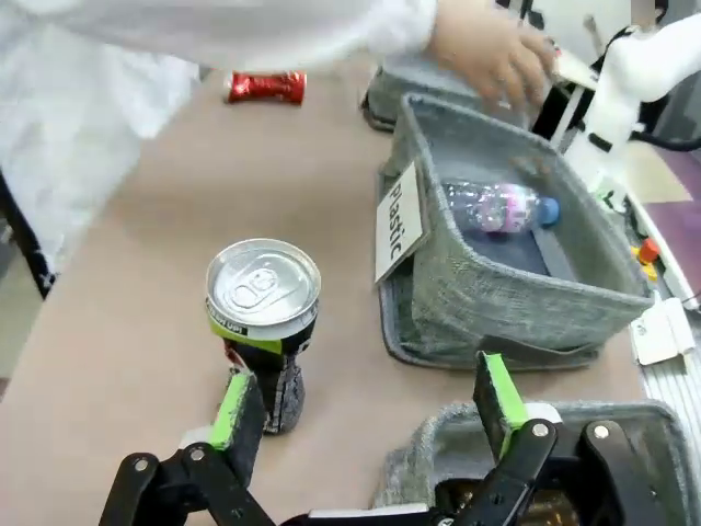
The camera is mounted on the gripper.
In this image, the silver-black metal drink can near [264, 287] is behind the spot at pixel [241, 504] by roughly 4.1 inches.
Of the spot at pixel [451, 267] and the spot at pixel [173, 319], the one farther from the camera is the spot at pixel [173, 319].
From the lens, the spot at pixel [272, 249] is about 7.6 inches away.
